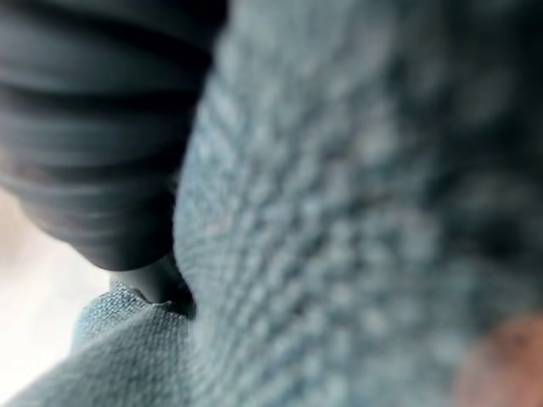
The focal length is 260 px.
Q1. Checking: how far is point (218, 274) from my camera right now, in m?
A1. 0.053 m

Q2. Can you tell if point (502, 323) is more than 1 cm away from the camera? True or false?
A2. True

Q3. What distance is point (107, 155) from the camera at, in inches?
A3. 1.7 in

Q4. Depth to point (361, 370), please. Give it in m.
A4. 0.035 m

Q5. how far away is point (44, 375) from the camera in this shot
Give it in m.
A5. 0.085 m

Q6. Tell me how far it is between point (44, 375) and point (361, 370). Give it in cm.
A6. 10.6 cm

